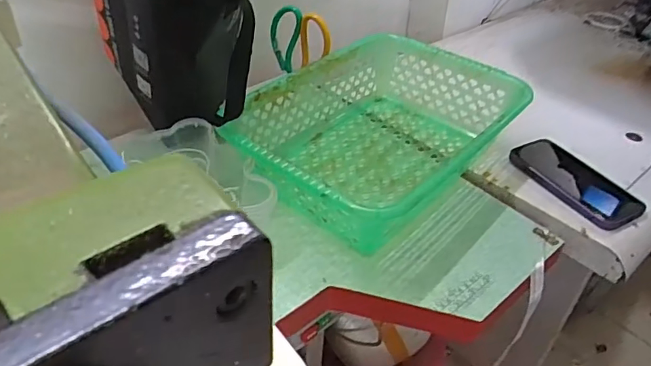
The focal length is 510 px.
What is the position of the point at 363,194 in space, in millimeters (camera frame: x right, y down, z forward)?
(48, 14, 640)

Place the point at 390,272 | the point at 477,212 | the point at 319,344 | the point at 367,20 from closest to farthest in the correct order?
the point at 390,272, the point at 477,212, the point at 319,344, the point at 367,20

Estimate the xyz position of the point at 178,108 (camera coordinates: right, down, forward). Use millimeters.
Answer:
(-172, -87, 599)

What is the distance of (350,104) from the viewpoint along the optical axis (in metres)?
0.791

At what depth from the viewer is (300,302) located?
515mm

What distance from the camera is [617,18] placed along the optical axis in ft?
3.970

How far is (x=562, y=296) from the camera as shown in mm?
953

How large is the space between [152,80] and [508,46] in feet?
2.353

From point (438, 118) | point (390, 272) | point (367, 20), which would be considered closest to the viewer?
point (390, 272)

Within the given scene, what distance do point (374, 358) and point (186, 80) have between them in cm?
73.5

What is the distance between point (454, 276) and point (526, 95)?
272 mm

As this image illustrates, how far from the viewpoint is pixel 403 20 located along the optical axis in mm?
1107

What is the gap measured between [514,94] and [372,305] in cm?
35.5

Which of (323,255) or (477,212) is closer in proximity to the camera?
(323,255)

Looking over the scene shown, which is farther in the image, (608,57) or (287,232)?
(608,57)

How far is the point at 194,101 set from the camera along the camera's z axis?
0.595m

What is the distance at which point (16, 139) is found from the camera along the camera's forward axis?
0.144 metres

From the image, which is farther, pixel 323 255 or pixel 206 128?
pixel 206 128

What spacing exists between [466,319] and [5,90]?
0.462 meters

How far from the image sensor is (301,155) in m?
0.697

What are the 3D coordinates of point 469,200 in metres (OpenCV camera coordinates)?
(0.181, 0.023, 0.641)

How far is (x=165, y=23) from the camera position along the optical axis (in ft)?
1.752

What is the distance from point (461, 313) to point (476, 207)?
16.5 centimetres
